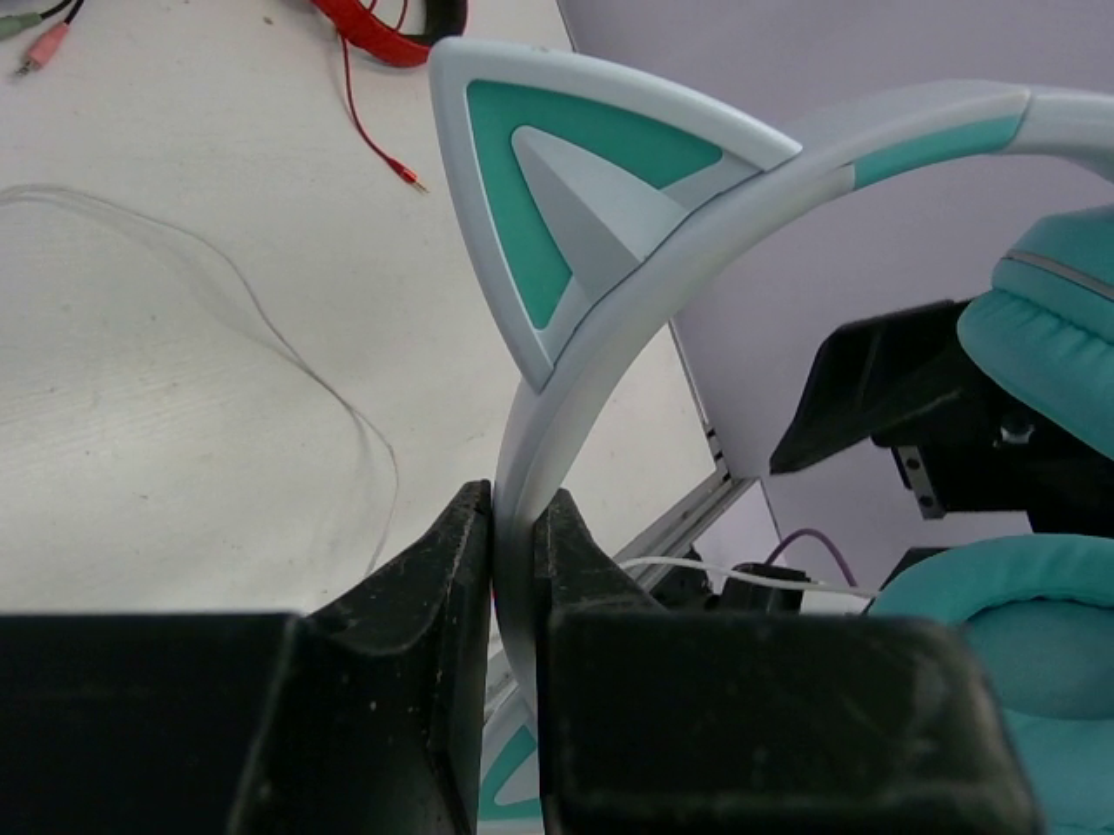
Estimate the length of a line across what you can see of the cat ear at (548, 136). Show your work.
Real span ~ 4.1 cm
Endpoints: (458, 38), (653, 252)
Span in the image = sqrt((653 - 458)**2 + (252 - 38)**2) = 290 px
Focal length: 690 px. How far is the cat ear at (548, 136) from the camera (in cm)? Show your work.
Depth = focal length * real span / span in the image = 690 * 4.1 / 290 = 9.8 cm
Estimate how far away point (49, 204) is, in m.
0.348
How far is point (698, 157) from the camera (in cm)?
10.0
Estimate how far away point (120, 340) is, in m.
0.361
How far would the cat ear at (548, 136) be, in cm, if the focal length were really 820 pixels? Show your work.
Depth = focal length * real span / span in the image = 820 * 4.1 / 290 = 11.6 cm
